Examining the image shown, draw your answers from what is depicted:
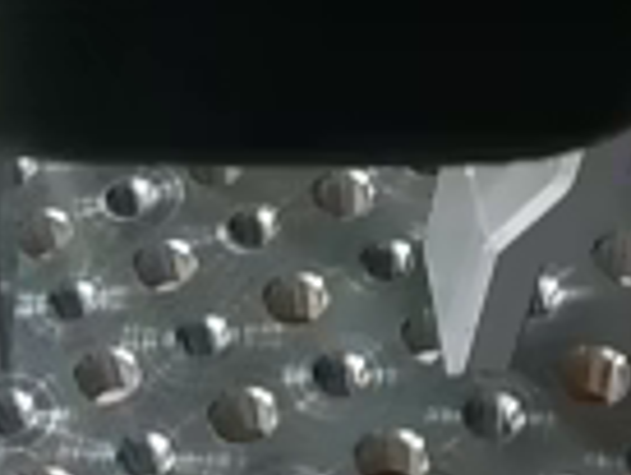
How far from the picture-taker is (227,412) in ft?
0.607

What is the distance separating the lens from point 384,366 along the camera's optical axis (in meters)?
0.188

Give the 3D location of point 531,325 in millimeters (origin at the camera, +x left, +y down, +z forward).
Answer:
(-28, 12, 191)

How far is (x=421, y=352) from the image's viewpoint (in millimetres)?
189

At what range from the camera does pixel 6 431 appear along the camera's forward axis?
0.605ft

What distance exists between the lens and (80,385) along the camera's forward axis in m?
0.189

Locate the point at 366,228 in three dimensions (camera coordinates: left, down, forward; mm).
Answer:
(-7, -1, 203)

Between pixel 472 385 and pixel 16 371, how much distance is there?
62 mm

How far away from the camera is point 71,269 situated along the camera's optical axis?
0.201 meters

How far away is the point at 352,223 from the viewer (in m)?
0.204

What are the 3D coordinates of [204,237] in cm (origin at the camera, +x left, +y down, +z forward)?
(1.6, 0.0, 20.3)

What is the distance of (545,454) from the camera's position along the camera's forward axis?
0.588 feet

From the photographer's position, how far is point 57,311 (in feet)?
0.644
